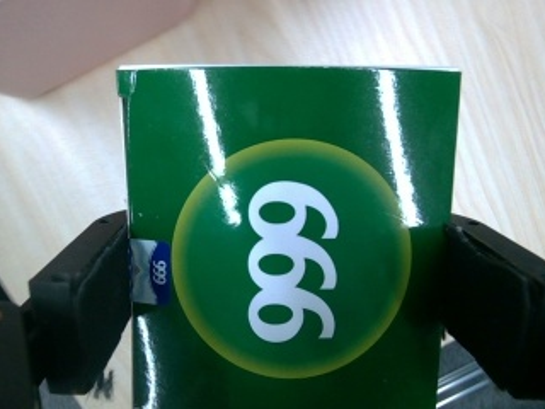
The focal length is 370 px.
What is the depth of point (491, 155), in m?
0.297
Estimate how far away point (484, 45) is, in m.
0.283
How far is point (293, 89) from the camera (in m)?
0.073
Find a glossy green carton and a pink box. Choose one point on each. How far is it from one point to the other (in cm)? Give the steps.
Glossy green carton: at (290, 159), depth ≈ 7.5 cm
Pink box: at (9, 46), depth ≈ 17.3 cm
Gap across the image ≈ 13.7 cm
Depth gap = 17.3 − 7.5 = 9.8 cm
Distance = √(gap across the image² + depth gap²) = √(13.7² + 9.8²) = 16.8 cm
